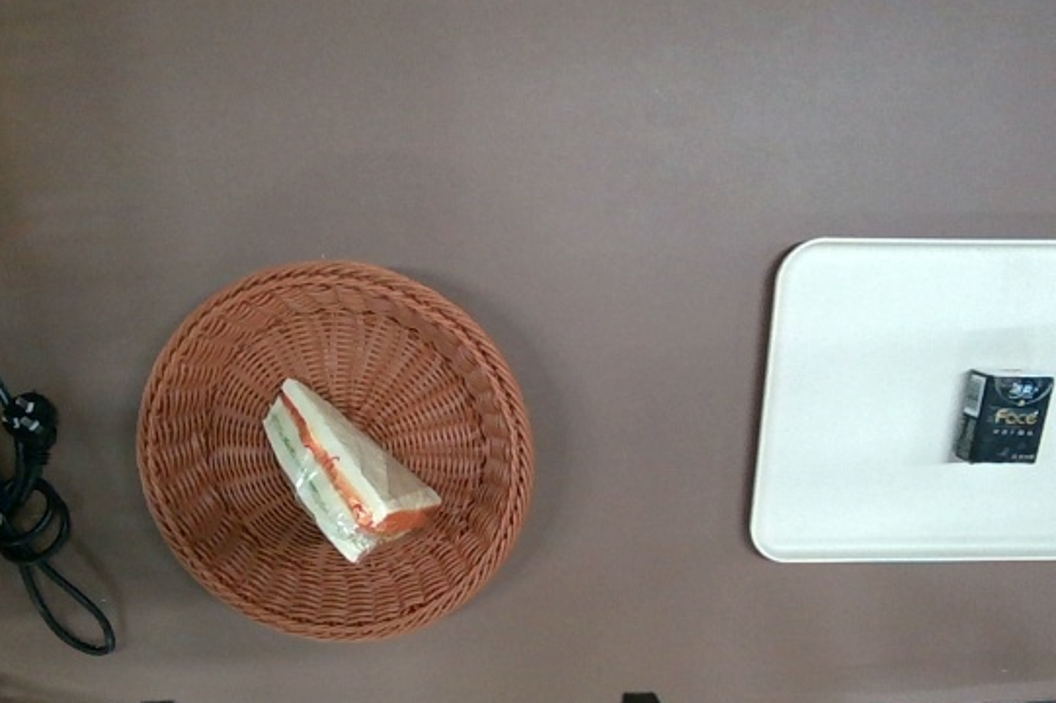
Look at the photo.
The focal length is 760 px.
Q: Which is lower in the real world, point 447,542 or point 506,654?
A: point 506,654
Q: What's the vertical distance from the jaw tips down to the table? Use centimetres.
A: roughly 45 cm
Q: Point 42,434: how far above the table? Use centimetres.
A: roughly 2 cm
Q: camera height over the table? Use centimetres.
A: roughly 59 cm
